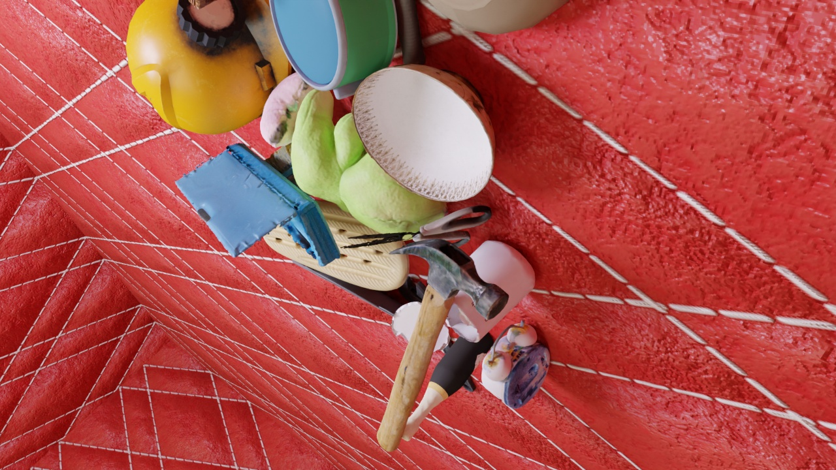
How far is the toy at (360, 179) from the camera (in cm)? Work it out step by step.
Opposite edges: (306, 94), (435, 220)
Physical size parallel to the image plane ≈ 19.8 cm
Apparent size = √((435 − 306)² + (220 − 94)²) = 180 px
Focal length ≈ 600 px
Distance = focal length × physical size ÷ apparent size = 600 × 19.8 ÷ 180 = 66.0 cm
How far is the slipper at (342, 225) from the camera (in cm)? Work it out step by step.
Opposite edges: (277, 227), (398, 288)
Physical size parallel to the image plane ≈ 18.9 cm
Apparent size = √((398 − 277)² + (288 − 227)²) = 136 px
Distance = focal length × physical size ÷ apparent size = 600 × 18.9 ÷ 136 = 83.4 cm
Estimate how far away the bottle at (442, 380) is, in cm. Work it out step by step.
Opposite edges: (473, 342), (405, 440)
Physical size parallel to the image plane ≈ 16.3 cm
Apparent size = √((473 − 405)² + (440 − 342)²) = 119 px
Distance = focal length × physical size ÷ apparent size = 600 × 16.3 ÷ 119 = 82.2 cm
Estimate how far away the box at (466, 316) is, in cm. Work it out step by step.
Opposite edges: (519, 252), (446, 326)
Physical size parallel to the image plane ≈ 11.8 cm
Apparent size = √((519 − 446)² + (326 − 252)²) = 104 px
Distance = focal length × physical size ÷ apparent size = 600 × 11.8 ÷ 104 = 68.1 cm
